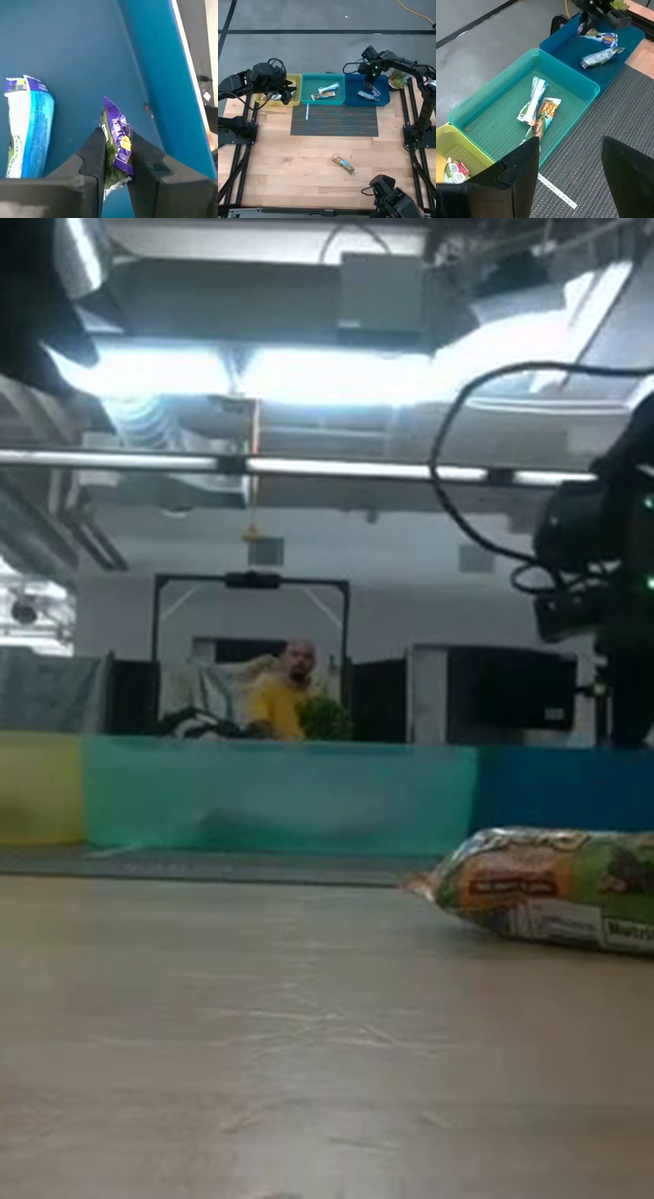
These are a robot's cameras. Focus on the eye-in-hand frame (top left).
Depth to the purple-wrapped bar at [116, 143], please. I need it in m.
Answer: 0.084 m
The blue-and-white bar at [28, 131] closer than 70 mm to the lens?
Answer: no
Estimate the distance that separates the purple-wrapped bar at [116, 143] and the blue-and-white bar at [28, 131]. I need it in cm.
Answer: 8.5 cm
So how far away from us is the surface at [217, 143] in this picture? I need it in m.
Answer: 0.178 m
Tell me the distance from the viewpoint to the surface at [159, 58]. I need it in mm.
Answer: 129 mm
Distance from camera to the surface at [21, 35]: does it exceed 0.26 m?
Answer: no
